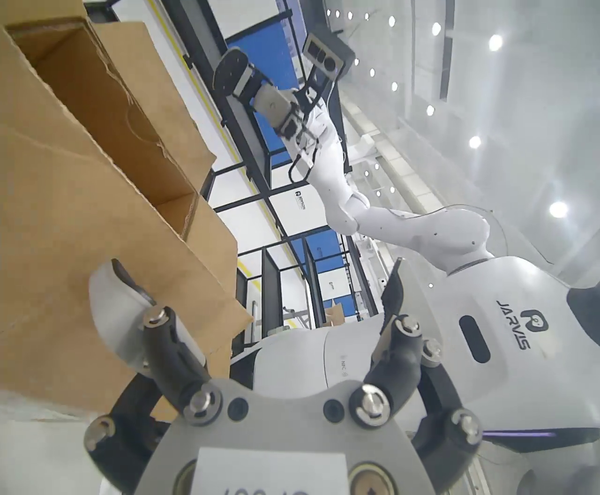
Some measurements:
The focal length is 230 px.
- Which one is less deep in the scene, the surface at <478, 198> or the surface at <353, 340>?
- The surface at <353, 340>.
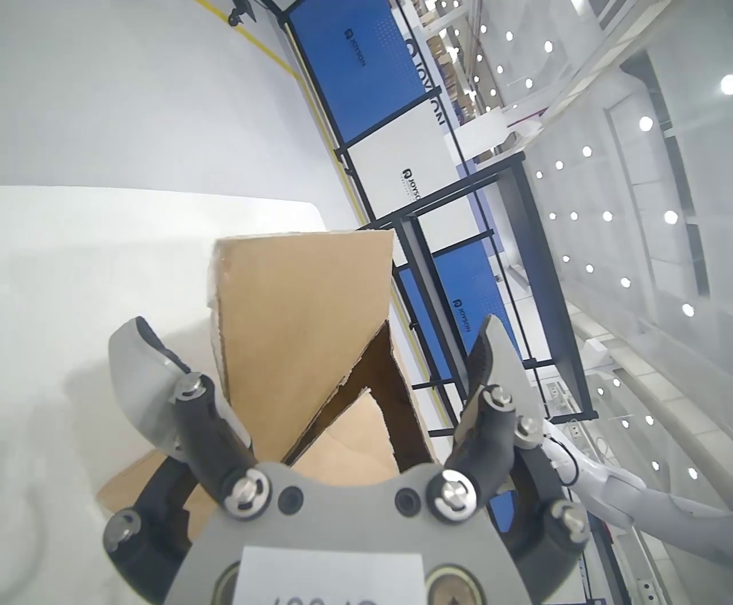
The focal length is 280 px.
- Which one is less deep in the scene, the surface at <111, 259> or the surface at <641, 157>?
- The surface at <111, 259>.
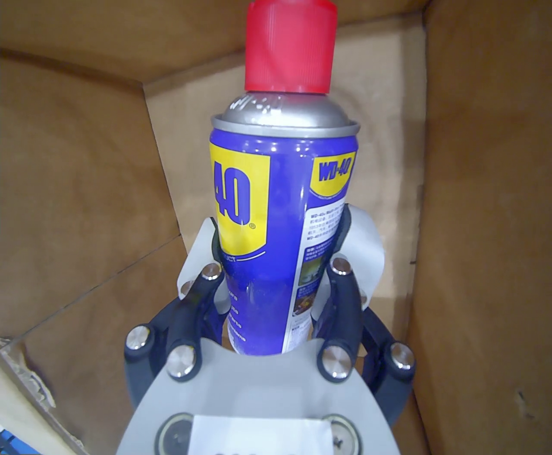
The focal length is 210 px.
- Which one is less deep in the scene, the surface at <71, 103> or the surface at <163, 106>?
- The surface at <71, 103>.
